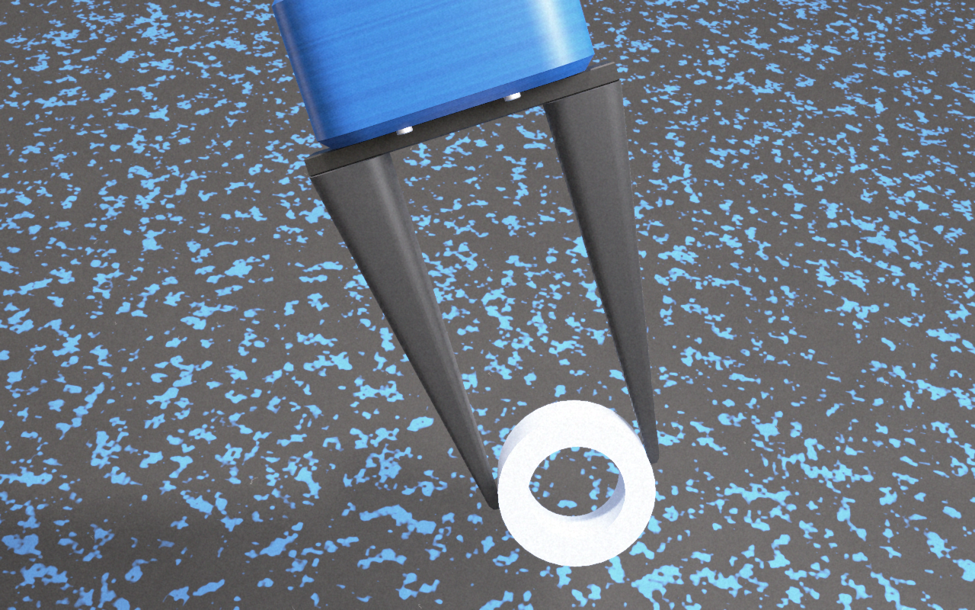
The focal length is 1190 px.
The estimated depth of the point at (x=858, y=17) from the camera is 122.4 centimetres.
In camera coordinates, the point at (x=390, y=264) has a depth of 37.2 centimetres.
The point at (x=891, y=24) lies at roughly 121.8 centimetres from the camera.
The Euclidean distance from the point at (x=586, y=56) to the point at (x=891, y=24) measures 96.7 centimetres.
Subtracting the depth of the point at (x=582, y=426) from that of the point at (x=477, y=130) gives 62.9 centimetres.
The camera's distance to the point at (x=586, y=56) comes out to 35.6 centimetres.
